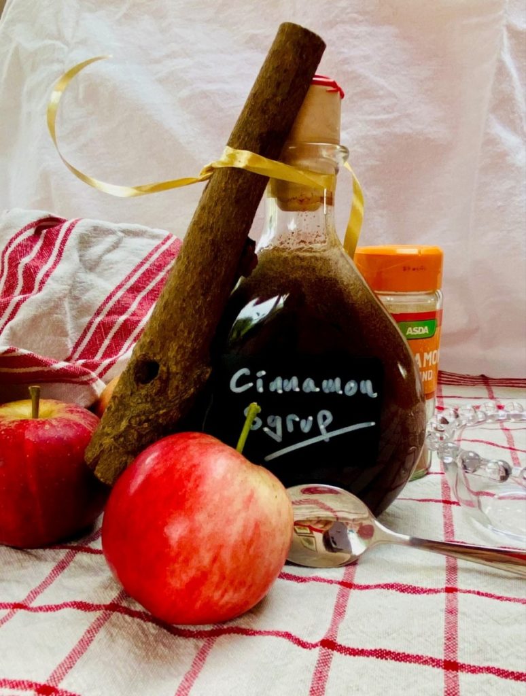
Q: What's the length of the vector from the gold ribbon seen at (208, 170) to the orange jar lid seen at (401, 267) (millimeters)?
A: Approximately 106 mm.
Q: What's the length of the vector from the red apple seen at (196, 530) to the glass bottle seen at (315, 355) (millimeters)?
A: Approximately 87 mm.
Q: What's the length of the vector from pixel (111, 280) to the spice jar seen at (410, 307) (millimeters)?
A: Approximately 181 mm.
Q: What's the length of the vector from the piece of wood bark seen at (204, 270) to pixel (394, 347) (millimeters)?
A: Approximately 83 mm.
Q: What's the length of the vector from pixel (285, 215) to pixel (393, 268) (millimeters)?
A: Approximately 70 mm.
